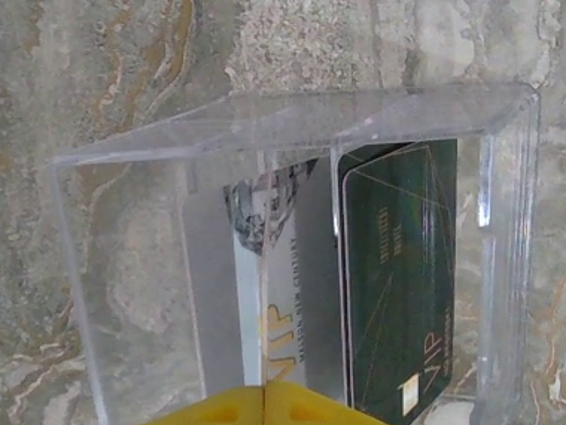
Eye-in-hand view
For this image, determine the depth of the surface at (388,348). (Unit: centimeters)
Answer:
16.0 cm
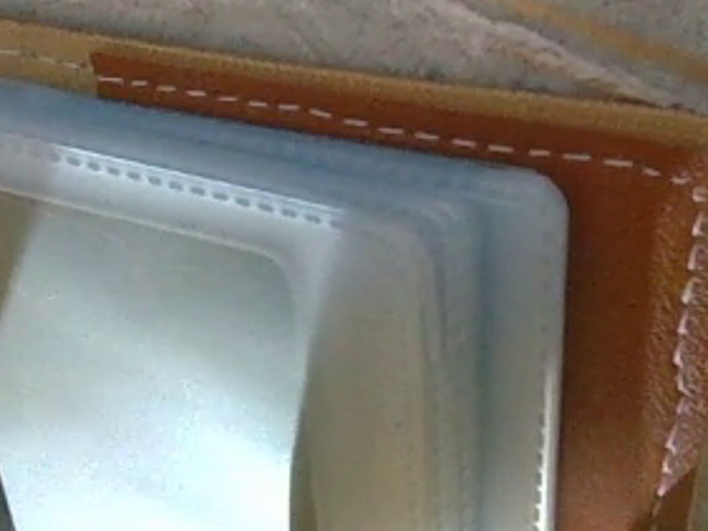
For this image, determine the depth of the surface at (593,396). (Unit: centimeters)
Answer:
7.9 cm
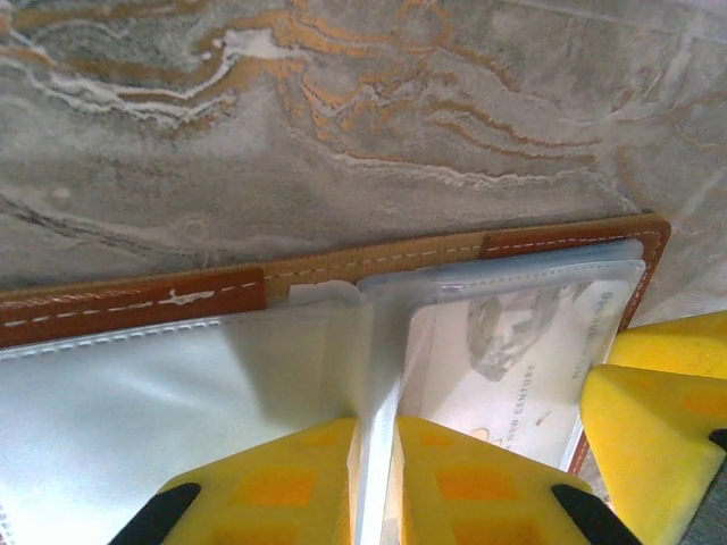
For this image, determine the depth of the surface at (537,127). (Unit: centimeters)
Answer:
8.3 cm
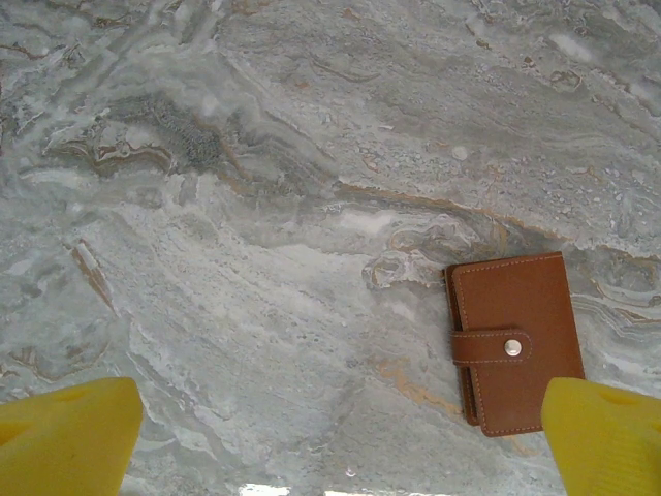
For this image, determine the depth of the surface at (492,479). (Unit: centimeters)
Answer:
26.0 cm
